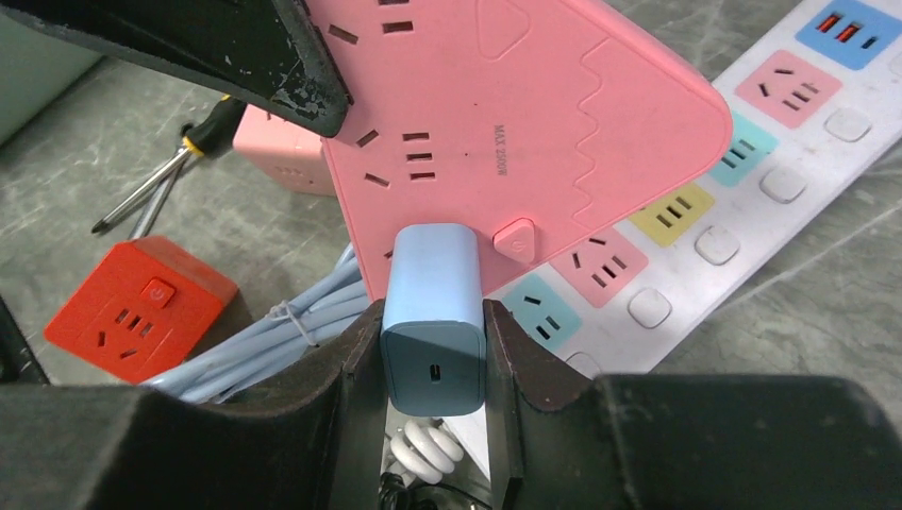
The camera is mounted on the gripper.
If something moved straight from the lens to each object at the same pace, which trip, to the pale-blue USB charger or the white power strip, would be quicker?

The pale-blue USB charger

If the robot visits the white power strip first and then the pale-blue USB charger, which way does it travel between them, left or right?

Left

Which way, leftward or rightward in the camera's view, must the white power strip be slid to knock into the pale-blue USB charger?

Leftward

If a photographer sorted just the pale-blue USB charger and the white power strip into near and far layers, would the white power strip go in the background or the foreground?

The background

